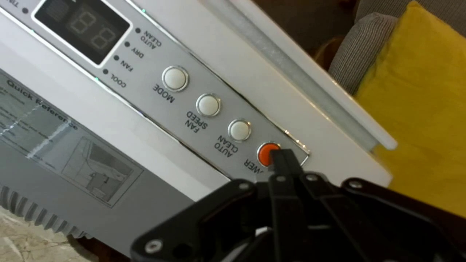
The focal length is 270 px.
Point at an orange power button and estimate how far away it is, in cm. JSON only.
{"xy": [265, 154], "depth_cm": 17.7}
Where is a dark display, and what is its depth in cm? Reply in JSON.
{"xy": [83, 28], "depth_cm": 14.8}
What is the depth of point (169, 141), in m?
0.167
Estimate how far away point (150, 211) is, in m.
0.219
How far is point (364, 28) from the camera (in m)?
0.510
